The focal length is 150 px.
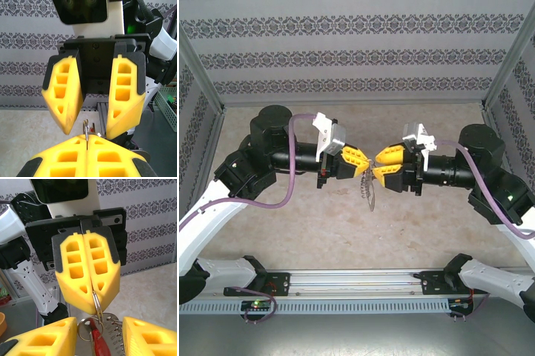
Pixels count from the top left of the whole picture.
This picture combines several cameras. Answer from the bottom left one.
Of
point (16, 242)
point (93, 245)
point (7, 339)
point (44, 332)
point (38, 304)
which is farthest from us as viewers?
point (7, 339)

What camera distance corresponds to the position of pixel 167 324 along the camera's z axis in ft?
1.78

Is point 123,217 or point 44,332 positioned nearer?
point 44,332

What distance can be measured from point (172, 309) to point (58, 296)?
0.56 metres

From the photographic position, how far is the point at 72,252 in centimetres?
11.7

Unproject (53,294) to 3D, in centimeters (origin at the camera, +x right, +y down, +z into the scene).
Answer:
(-19.4, 15.1, 81.9)

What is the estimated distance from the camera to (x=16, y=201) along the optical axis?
25.2 centimetres

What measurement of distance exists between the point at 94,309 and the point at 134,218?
74.5 cm

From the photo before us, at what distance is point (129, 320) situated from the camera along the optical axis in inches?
3.19

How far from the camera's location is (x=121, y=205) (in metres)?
0.70

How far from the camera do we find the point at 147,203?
0.72 m

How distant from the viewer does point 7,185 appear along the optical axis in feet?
1.95

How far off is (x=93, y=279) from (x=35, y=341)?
53 millimetres

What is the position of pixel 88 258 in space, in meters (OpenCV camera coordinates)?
(0.000, -0.007, 0.114)

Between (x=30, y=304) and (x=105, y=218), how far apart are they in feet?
2.47

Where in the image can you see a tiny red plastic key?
[98, 345]

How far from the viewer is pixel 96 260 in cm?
11.3

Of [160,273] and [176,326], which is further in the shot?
[160,273]
